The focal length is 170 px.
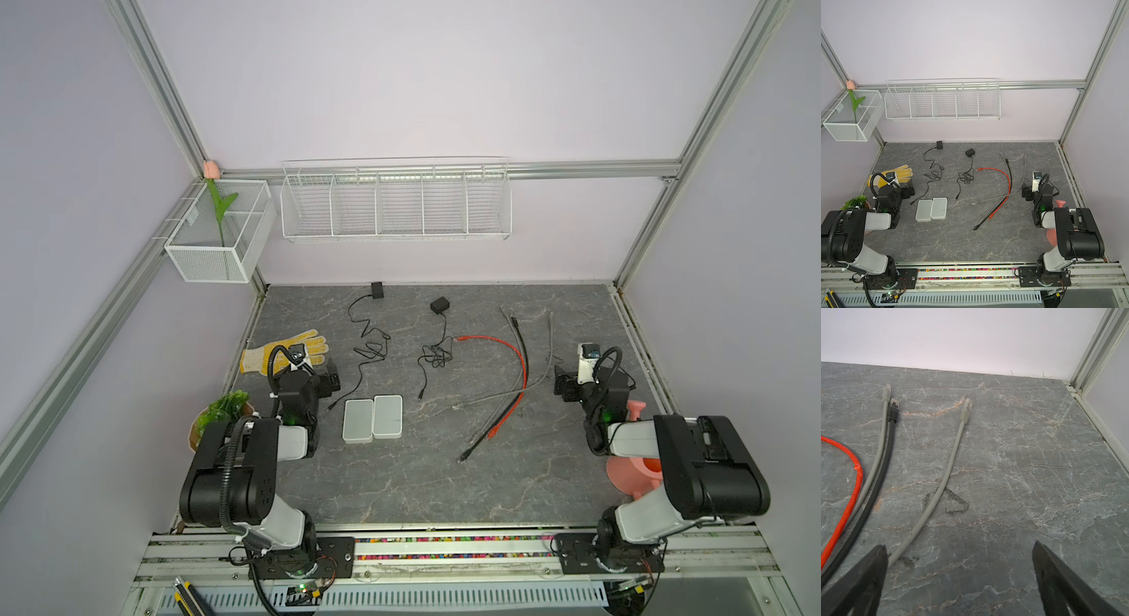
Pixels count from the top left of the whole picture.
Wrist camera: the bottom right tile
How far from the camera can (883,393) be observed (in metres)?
0.29

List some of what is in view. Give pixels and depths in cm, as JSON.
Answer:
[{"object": "black plug", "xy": [893, 411], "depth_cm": 25.7}, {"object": "grey plug", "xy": [966, 408], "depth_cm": 28.8}]

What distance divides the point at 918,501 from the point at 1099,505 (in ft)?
0.66

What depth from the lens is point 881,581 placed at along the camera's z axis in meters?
0.09

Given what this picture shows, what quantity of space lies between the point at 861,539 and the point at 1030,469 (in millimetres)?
199

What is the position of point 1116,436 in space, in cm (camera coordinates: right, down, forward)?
(26.2, -4.5, 34.6)

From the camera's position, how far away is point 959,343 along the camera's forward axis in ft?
1.20

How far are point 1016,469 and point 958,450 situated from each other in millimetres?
80

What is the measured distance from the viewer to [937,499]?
0.612 ft

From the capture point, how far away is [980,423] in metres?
0.27

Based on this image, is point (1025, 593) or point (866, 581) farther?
point (1025, 593)

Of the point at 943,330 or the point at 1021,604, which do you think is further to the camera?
the point at 943,330

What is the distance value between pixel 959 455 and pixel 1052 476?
12.0 cm

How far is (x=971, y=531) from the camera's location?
17.2 cm

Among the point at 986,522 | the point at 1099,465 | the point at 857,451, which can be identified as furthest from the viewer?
the point at 1099,465

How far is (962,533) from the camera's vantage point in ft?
0.56

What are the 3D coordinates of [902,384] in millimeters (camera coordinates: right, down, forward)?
(-141, -142, 319)

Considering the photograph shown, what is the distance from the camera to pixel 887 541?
155 millimetres
